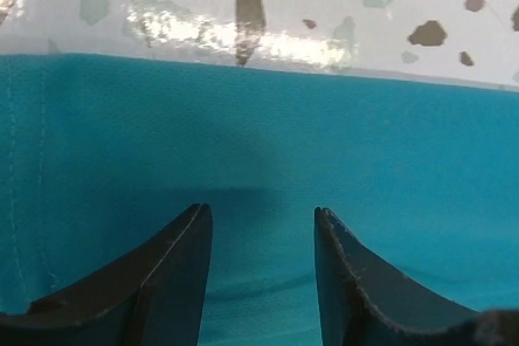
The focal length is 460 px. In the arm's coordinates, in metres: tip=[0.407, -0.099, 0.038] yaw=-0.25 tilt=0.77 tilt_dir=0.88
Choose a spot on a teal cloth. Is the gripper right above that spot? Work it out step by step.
Teal cloth: pixel (509, 200)
Where the gripper would land: (246, 202)
Gap right in the picture ≈ 0.128 m
Gap up in the picture ≈ -0.013 m
Picture right, in the arm's axes = (cos(yaw), sin(yaw)) = (cos(-0.25), sin(-0.25)) = (0.969, -0.247)
Picture up, in the arm's axes = (-sin(yaw), cos(yaw)) = (0.247, 0.969)
Move = gap right × picture right + gap up × picture up = 0.128 × (0.969, -0.247) + (-0.013) × (0.247, 0.969) = (0.121, -0.044) m
New position = tip + move = (0.407, -0.099) + (0.121, -0.044) = (0.528, -0.143) m
Distance to move = √(0.121² + (-0.044)²) = 0.129 m
Lined up (within 0.02 m)? 0.129 ≥ 0.02, so no
